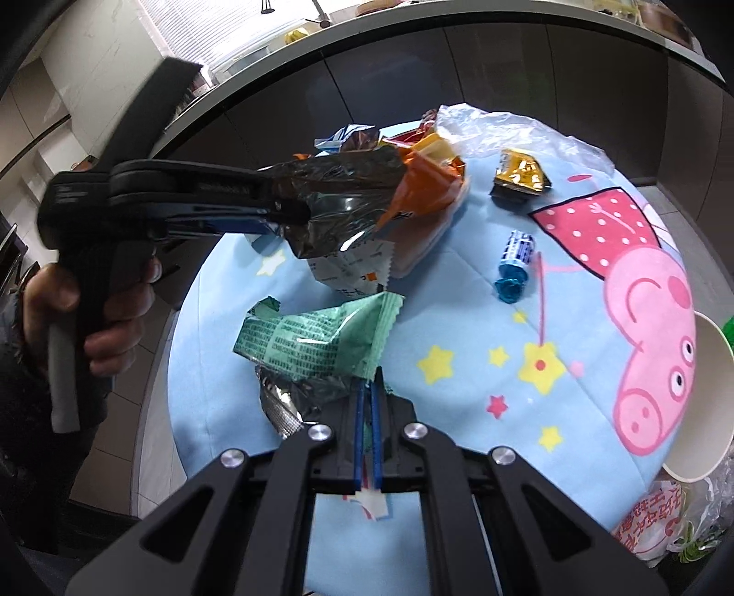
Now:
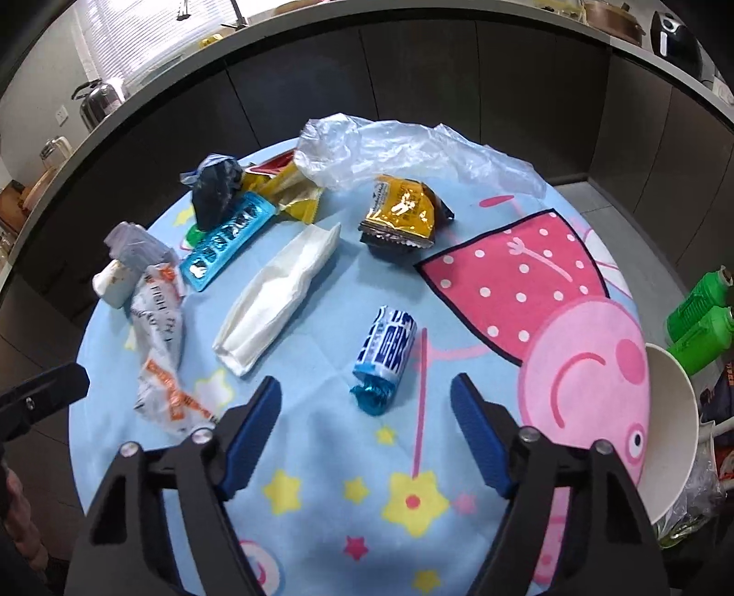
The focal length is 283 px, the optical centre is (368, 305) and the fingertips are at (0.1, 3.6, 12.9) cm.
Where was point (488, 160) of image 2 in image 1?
[574, 145]
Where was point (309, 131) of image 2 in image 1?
[444, 114]
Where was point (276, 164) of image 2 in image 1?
[404, 139]
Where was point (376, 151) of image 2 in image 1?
[499, 132]
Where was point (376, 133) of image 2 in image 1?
[495, 120]
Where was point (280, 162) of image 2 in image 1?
[407, 138]
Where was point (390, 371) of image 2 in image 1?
[525, 265]
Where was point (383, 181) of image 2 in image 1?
[507, 152]
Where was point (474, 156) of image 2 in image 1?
[565, 141]
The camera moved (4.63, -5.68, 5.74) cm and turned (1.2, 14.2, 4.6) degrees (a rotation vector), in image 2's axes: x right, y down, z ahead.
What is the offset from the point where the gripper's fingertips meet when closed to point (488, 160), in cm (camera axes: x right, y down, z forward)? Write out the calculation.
In image 1: (574, 145)
Lens distortion: too large to triangulate
Depth by eye: about 15.0 cm
Right of the camera: about 7.6 cm
Down from the camera: about -9.2 cm
Offset = (right, down, depth) - fingertips = (7.6, -9.2, 15.0) - (0.1, 3.6, 12.9) = (7.5, -12.8, 2.1) cm
Between the fingers? no
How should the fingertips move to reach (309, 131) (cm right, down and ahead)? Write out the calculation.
In image 1: (444, 114)
Lens distortion: too large to triangulate
Depth by eye: about 18.4 cm
Right of the camera: about -4.5 cm
Down from the camera: about -13.3 cm
Offset = (right, down, depth) - fingertips = (-4.5, -13.3, 18.4) - (0.1, 3.6, 12.9) = (-4.6, -16.9, 5.5) cm
Between the fingers? no
